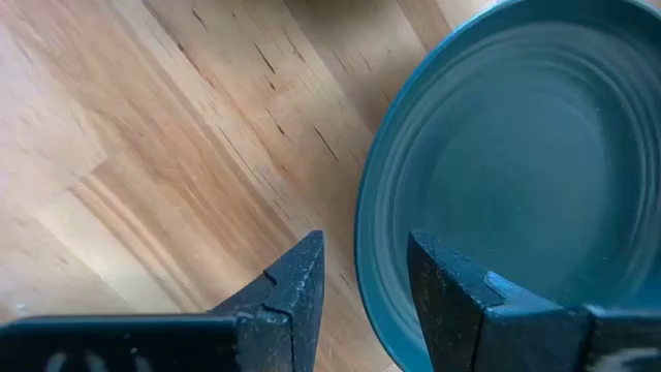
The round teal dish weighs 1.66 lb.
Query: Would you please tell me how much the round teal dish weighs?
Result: 1.66 lb
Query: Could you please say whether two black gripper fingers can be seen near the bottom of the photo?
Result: Yes, they can
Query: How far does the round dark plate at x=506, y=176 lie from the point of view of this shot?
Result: It's roughly 0.177 m from the lens.
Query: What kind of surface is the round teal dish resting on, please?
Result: A light wooden surface
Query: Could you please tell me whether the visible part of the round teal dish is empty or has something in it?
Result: It looks empty
